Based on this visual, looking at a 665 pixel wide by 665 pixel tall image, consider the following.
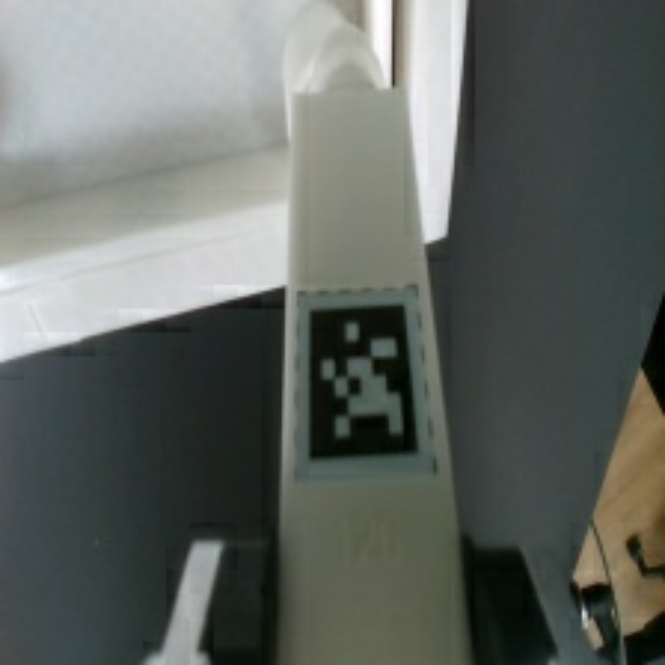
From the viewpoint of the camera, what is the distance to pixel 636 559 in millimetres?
2092

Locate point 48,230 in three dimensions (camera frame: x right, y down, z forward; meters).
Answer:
(-0.124, -0.023, 0.202)

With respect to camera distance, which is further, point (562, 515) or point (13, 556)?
point (562, 515)

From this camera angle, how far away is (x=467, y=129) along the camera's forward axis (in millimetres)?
237

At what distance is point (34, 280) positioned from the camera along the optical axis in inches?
7.84

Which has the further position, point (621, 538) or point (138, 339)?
point (621, 538)

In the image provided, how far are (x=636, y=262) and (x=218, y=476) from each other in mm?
280

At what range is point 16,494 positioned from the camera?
287 mm

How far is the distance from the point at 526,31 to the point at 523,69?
11 mm

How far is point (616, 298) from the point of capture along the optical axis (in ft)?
1.01

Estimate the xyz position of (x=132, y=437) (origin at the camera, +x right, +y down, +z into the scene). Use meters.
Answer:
(-0.124, 0.038, 0.285)

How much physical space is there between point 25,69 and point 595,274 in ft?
1.01

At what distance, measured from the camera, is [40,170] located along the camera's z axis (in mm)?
205

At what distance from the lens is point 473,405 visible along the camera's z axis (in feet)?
1.07

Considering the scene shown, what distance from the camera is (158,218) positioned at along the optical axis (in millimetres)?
202

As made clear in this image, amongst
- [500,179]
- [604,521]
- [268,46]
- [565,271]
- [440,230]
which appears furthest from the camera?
[604,521]

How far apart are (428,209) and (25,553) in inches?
11.42

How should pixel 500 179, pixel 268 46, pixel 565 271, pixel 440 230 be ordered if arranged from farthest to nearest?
pixel 565 271 → pixel 500 179 → pixel 440 230 → pixel 268 46

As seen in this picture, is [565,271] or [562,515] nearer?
[565,271]

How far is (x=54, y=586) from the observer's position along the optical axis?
330 millimetres

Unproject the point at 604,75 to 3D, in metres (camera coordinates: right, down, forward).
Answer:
(0.135, -0.071, 0.238)

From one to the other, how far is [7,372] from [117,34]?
134 millimetres

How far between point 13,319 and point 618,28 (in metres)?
0.29
